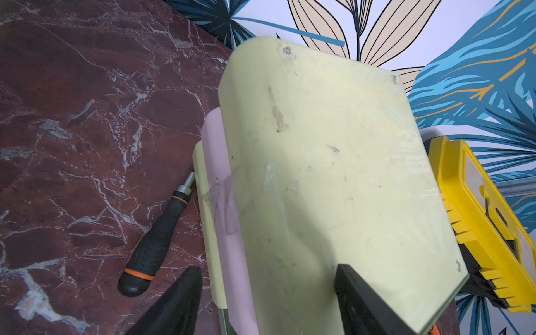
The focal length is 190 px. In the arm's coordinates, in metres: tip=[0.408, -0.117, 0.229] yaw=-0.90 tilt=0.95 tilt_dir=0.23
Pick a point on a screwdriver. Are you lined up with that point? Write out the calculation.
Screwdriver: pixel (149, 253)
Going straight down, the gripper lands at: (257, 270)
Error right in the image ≈ -0.052 m
Error up in the image ≈ 0.002 m
Image right, in the arm's axes = (cos(yaw), sin(yaw)) = (cos(-0.90), sin(-0.90)) = (0.622, -0.783)
Image up, in the arm's axes = (-sin(yaw), cos(yaw)) = (0.783, 0.622)
Move = error right * image right + error up * image up = -0.052 * (0.622, -0.783) + 0.002 * (0.783, 0.622) = (-0.031, 0.042) m
New position = tip + move = (0.408, -0.117) + (-0.031, 0.042) = (0.377, -0.075) m
Distance to move = sqrt((-0.031)^2 + 0.042^2) = 0.052 m
Lined up (within 0.02 m)? 0.052 >= 0.02, so no
